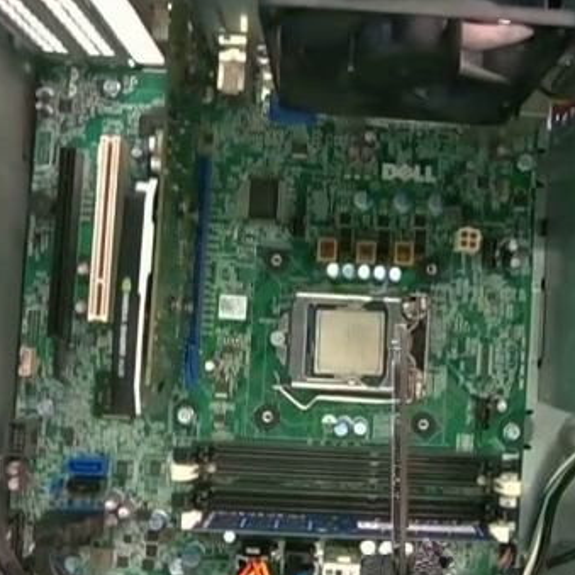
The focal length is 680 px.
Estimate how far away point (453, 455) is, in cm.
32.3
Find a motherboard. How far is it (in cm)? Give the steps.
Position in the image: (238, 258)
Endpoints: (24, 296), (527, 349)
Apparent size = √((527 - 24)² + (349 - 296)²) = 506 px
Actual size ≈ 24.3 cm
Distance from the camera = focal length × actual size / apparent size = 680 × 24.3 / 506 = 32.7 cm
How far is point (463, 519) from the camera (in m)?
0.316
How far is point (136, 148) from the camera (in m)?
0.318
